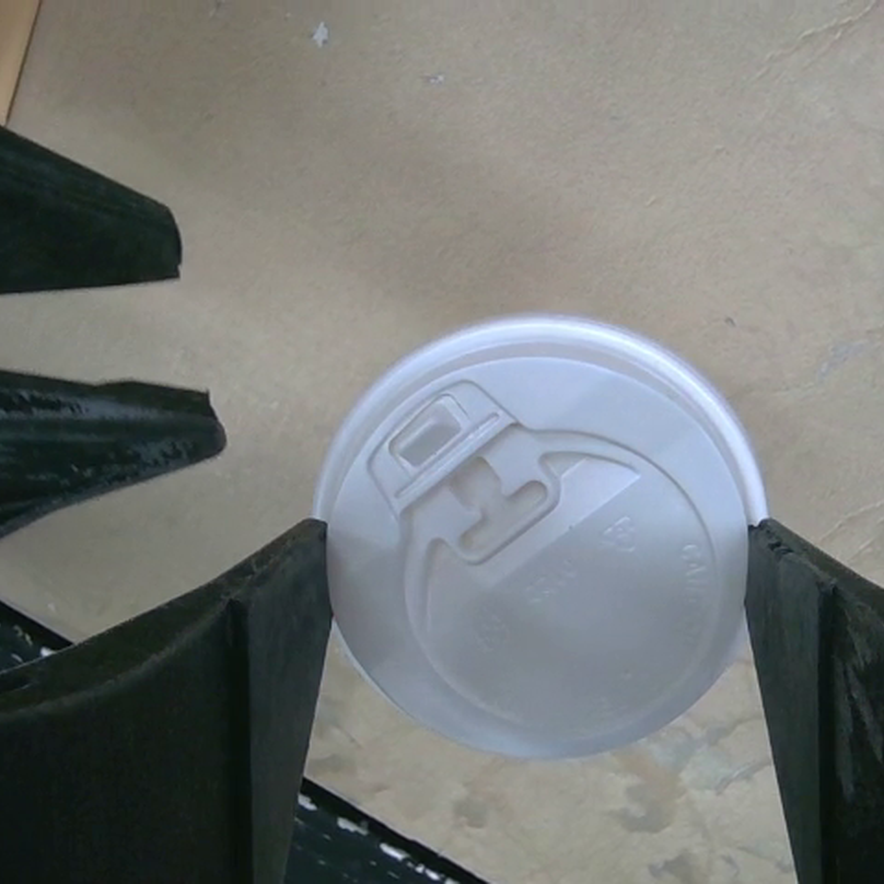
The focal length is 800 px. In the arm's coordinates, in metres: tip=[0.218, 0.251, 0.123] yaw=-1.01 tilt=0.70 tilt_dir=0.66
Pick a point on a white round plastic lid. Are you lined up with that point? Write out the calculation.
White round plastic lid: at (542, 498)
Going straight down, the gripper lands at: (540, 536)
Error right in the image ≈ 0.001 m
Error up in the image ≈ 0.009 m
Image right, in the arm's axes = (cos(yaw), sin(yaw)) = (cos(-1.01), sin(-1.01)) = (0.532, -0.847)
Image up, in the arm's axes = (-sin(yaw), cos(yaw)) = (0.847, 0.532)
Move = error right × image right + error up × image up = 0.001 × (0.532, -0.847) + 0.009 × (0.847, 0.532) = (0.008, 0.004) m
Goal = tip + move = (0.218, 0.251) + (0.008, 0.004) = (0.226, 0.255) m
Distance to move = √(0.008² + 0.004²) = 0.009 m
Lined up (within 0.02 m)? 0.009 < 0.02, so yes
